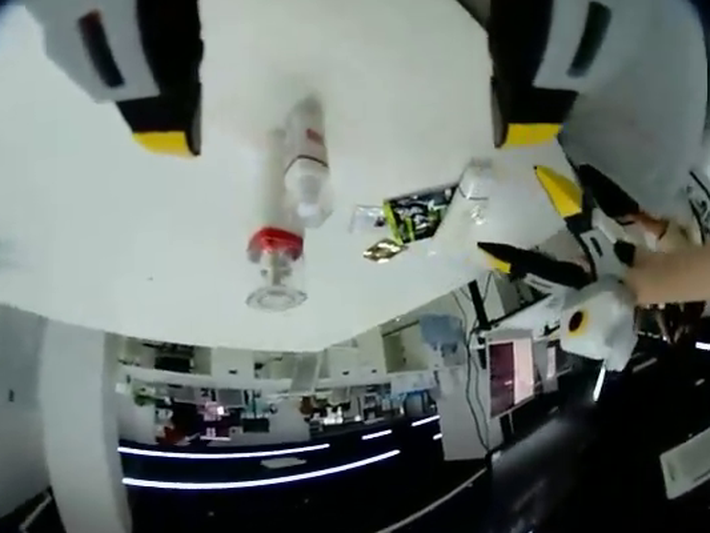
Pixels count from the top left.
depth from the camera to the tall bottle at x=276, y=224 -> 196 millimeters
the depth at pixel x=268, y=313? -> 699 millimeters
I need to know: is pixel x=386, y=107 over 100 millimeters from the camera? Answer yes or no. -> Yes
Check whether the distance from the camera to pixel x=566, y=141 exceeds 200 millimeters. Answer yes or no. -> Yes
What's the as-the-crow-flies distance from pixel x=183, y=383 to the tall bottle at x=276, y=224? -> 3064 millimeters
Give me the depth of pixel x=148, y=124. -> 68 millimeters
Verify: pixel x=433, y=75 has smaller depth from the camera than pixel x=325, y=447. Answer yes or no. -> Yes
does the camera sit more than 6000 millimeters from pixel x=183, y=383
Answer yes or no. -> No
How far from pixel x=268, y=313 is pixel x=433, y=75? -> 650 millimeters
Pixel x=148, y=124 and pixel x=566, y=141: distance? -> 439 millimeters
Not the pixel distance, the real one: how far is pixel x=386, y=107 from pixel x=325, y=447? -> 6107 millimeters
